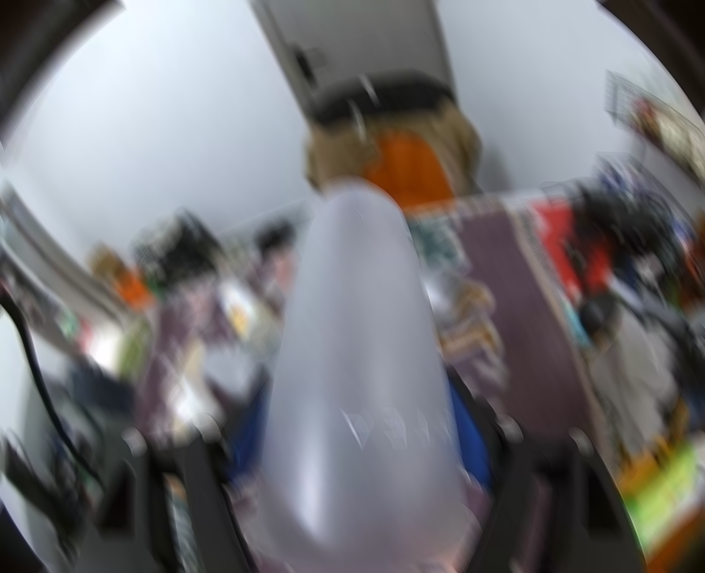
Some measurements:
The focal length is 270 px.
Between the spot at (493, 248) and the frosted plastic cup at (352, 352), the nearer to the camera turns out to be the frosted plastic cup at (352, 352).
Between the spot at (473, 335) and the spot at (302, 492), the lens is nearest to the spot at (302, 492).
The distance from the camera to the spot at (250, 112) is 117.6 cm.
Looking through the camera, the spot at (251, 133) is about 128.8 cm away.
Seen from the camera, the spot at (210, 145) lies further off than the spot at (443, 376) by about 118.3 cm.
